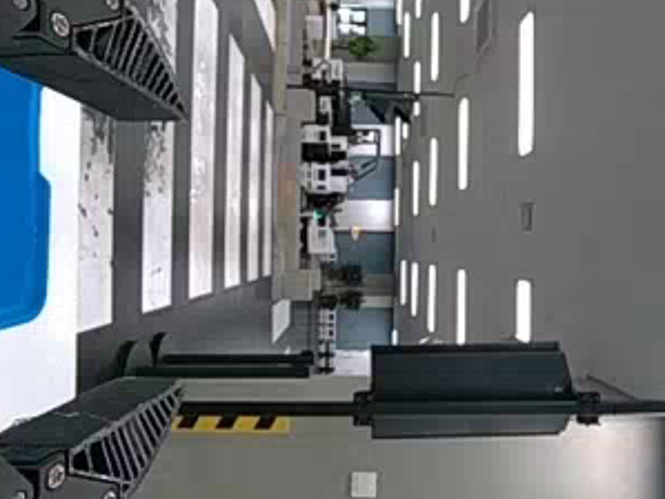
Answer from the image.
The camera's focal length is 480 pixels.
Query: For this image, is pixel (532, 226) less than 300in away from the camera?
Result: Yes
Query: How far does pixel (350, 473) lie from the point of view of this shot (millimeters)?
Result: 2269mm
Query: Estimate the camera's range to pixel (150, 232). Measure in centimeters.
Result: 256.9cm
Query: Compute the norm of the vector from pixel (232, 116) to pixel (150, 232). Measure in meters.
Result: 2.097m
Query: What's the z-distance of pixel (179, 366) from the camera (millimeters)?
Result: 2402mm
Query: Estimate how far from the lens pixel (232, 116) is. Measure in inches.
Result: 171.4in
